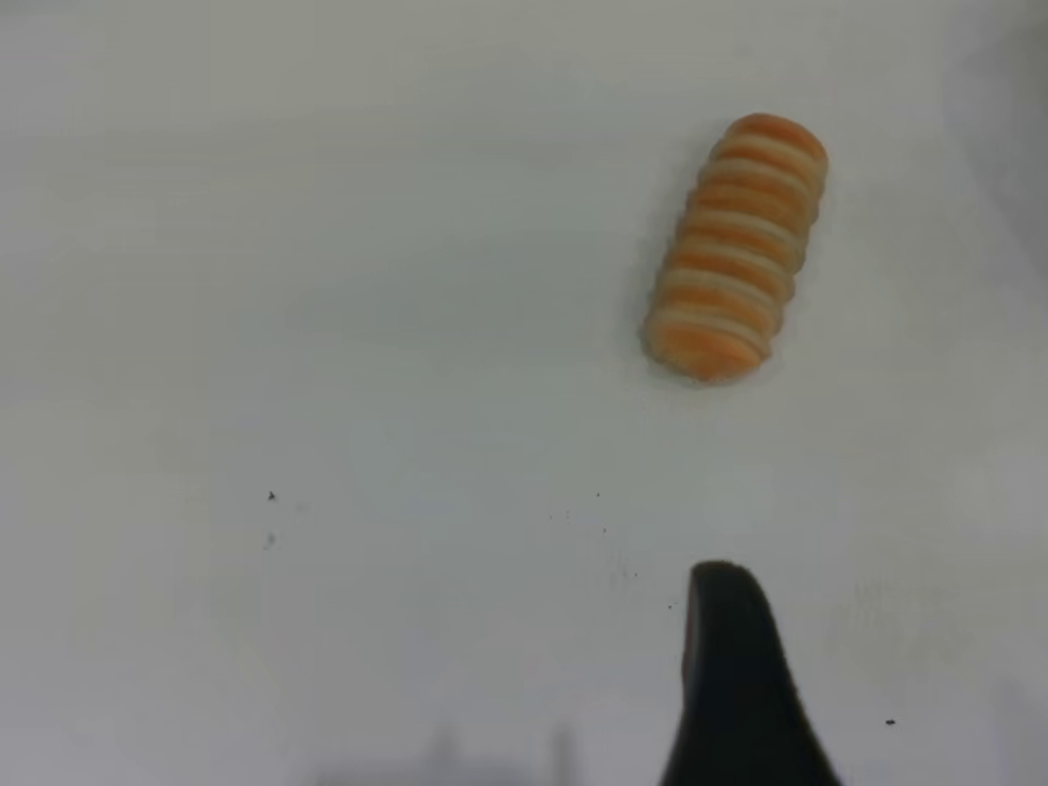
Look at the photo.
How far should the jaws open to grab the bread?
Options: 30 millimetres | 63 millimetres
63 millimetres
